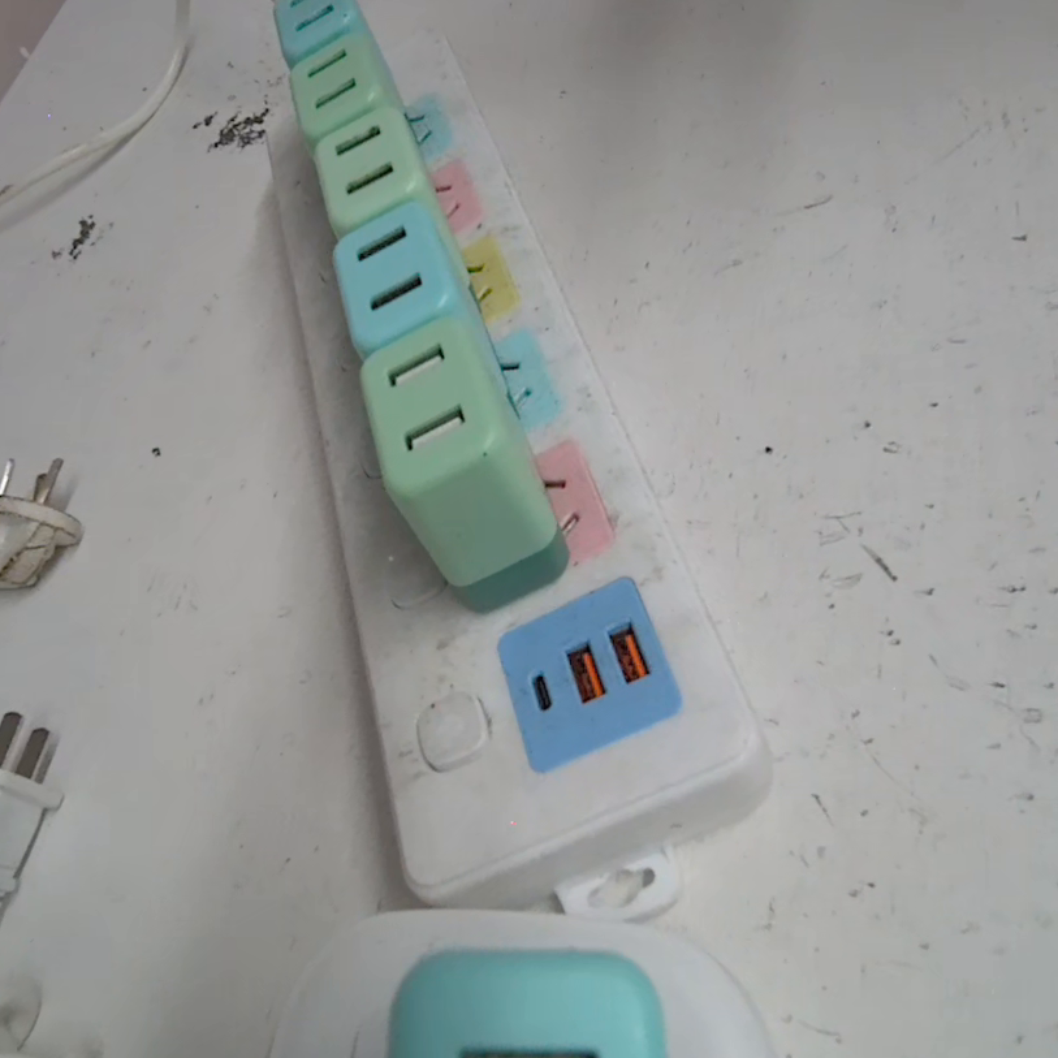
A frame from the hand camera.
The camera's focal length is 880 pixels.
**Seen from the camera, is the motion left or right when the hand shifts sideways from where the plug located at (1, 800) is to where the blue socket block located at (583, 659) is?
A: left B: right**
B

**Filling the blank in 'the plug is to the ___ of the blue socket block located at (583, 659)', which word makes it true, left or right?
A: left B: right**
A

